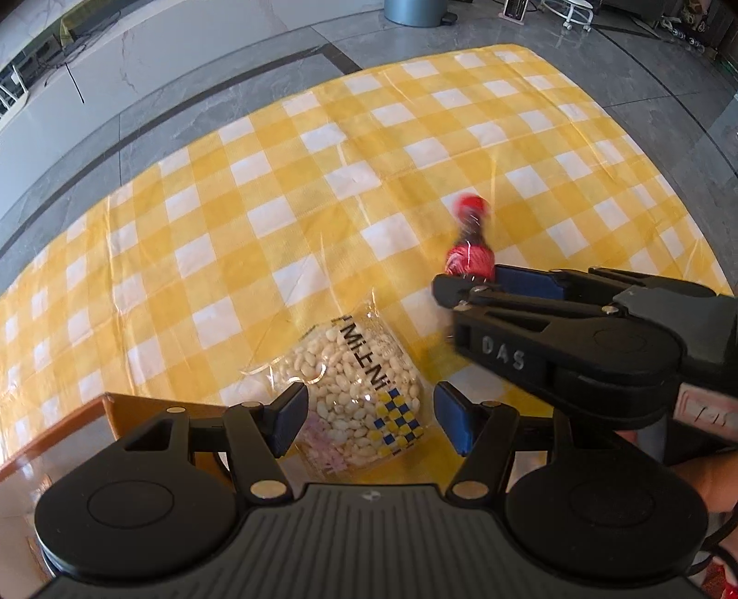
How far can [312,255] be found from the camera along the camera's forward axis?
224 mm

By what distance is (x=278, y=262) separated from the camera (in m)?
0.223

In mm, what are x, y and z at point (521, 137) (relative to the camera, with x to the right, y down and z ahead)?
(135, -151, 260)

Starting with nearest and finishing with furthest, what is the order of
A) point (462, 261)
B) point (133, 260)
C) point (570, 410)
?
point (570, 410)
point (462, 261)
point (133, 260)

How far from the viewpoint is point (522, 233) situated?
22.9 cm

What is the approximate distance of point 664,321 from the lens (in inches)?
3.65

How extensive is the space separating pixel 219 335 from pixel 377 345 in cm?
10.4

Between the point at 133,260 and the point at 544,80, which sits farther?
the point at 544,80

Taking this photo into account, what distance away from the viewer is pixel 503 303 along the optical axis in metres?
0.124

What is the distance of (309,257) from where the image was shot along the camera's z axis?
224 millimetres

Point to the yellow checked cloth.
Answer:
(277, 207)

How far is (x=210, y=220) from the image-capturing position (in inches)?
9.21

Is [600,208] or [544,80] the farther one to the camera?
[544,80]

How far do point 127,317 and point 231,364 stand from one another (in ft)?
0.321

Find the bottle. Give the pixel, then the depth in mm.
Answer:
(470,257), 190 mm

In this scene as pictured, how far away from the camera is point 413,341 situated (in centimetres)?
20.6

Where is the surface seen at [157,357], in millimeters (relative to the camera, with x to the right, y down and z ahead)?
(-145, 34, 203)

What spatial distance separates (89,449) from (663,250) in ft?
1.381

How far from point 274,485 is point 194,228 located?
22.7 cm
